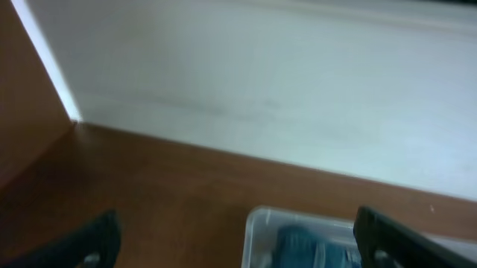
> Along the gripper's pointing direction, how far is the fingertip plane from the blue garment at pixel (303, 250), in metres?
0.159 m in the pointing direction.
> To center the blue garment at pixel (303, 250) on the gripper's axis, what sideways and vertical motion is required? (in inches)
Aligning the claw with the blue garment at pixel (303, 250) in the gripper's own frame takes 3.5 in to the right and 8.6 in down.
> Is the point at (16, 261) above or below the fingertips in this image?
In the image, the point at (16, 261) is below the fingertips.
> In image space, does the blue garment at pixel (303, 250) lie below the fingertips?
Yes.
